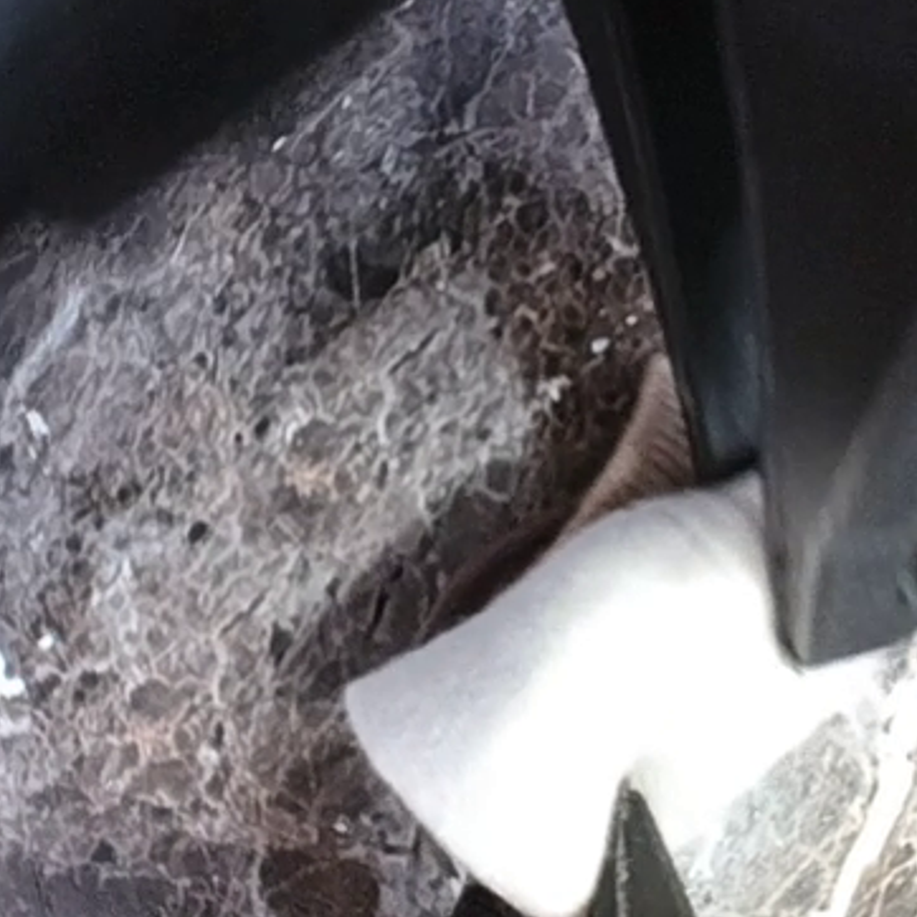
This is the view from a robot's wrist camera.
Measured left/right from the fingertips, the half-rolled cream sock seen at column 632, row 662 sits 5 mm to the right.
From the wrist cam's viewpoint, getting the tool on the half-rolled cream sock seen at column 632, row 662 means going up.
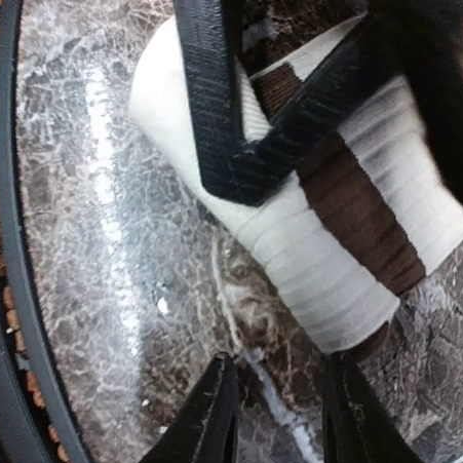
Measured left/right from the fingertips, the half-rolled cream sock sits 24 mm to the right.
